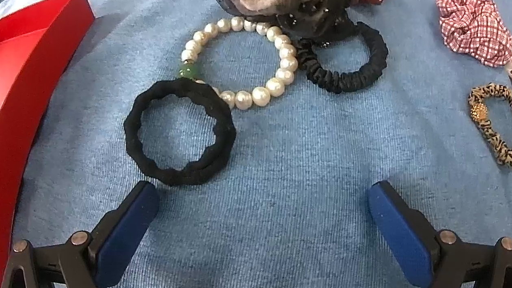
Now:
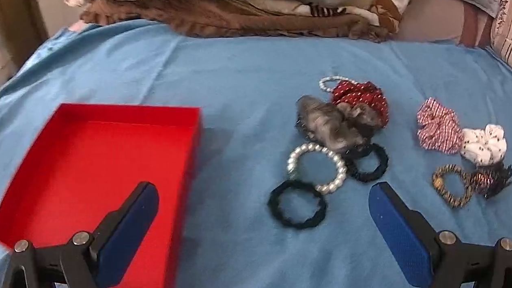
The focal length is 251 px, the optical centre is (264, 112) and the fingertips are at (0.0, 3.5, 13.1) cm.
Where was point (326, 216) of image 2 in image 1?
[232, 159]
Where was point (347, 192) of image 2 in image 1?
[294, 111]
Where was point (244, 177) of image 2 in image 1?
[112, 82]
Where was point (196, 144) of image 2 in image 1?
[74, 38]
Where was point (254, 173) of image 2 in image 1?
[128, 73]
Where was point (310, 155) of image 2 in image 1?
[232, 38]
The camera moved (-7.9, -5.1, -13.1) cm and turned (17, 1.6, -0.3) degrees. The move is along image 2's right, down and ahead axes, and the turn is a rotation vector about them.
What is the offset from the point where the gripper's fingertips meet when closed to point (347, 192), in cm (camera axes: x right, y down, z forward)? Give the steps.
Same point in image 1: (294, 111)
Lens distortion: too large to triangulate
Estimated depth: about 25.1 cm
Right of the camera: about 9.1 cm
Down from the camera: about 8.7 cm
Offset = (right, down, depth) - fingertips = (9.1, 8.7, 25.1) - (0.0, 3.5, 13.1) = (9.1, 5.2, 12.0) cm
Would the fingertips close on that exact spot? no
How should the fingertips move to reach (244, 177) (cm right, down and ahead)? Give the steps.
Same point in image 1: (112, 82)
Lens distortion: too large to triangulate
Estimated depth: about 26.6 cm
Right of the camera = (x - centre x) * depth / focal length = (244 - 264) * 26.6 / 251 = -2.1 cm
Down from the camera = (y - centre y) * depth / focal length = (177 - 112) * 26.6 / 251 = 6.9 cm
Offset = (right, down, depth) - fingertips = (-2.1, 6.9, 26.6) - (0.0, 3.5, 13.1) = (-2.1, 3.4, 13.5) cm
Would the fingertips close on that exact spot? no
